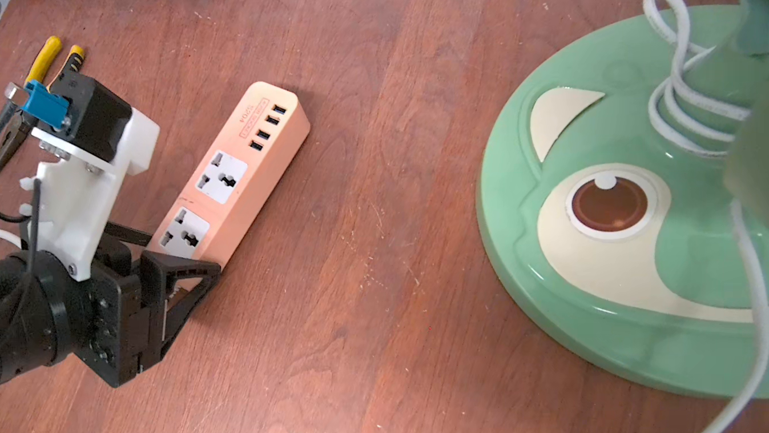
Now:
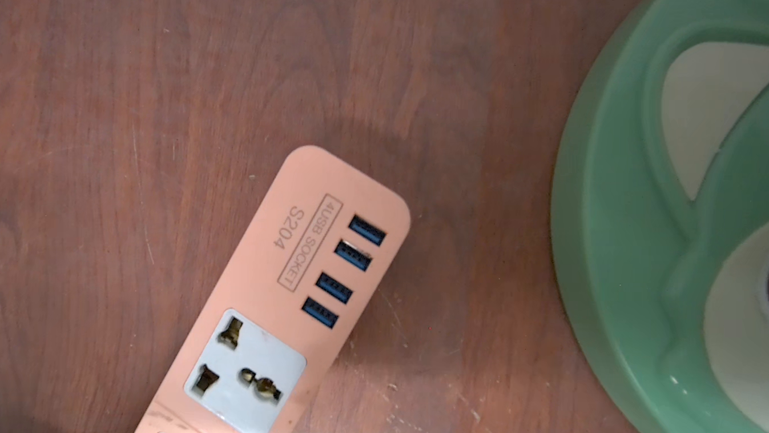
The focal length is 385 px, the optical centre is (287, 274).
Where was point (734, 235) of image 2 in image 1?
[558, 177]
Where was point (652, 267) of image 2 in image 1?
[514, 192]
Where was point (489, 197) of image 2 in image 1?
[444, 165]
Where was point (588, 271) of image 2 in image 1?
[480, 193]
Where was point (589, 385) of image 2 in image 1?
[489, 274]
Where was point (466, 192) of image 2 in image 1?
[431, 161]
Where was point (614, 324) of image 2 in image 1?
[490, 221]
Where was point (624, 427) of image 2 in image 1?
[508, 302]
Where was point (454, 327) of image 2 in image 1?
[412, 230]
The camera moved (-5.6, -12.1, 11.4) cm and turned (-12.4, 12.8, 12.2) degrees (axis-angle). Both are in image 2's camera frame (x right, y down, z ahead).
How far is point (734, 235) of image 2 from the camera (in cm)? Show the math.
In image 1: (558, 177)
Lens distortion: small
Without the rotation = (558, 177) rotated by (12.4, -12.8, -12.2) degrees = (430, 53)
Parallax in x = 430 - 734 = -304 px
Pixels from centre = 430 - 287 = 143 px
Depth = (focal length * move right - pixels from centre * move ahead) / parallax = (385 * (-5.6) - 143 * 11.4) / (-304) = (-2156 - 1630.2) / (-304) = -3786.2 / (-304) = 12.5 cm
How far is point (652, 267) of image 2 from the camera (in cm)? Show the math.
In image 1: (514, 192)
Lens distortion: small
Without the rotation = (514, 192) rotated by (12.4, -12.8, -12.2) degrees = (394, 74)
Parallax in x = 394 - 652 = -258 px
Pixels from centre = 394 - 287 = 107 px
Depth = (focal length * move right - pixels from centre * move ahead) / parallax = (385 * (-5.6) - 107 * 11.4) / (-258) = (-2156 - 1219.8) / (-258) = -3375.8 / (-258) = 13.1 cm
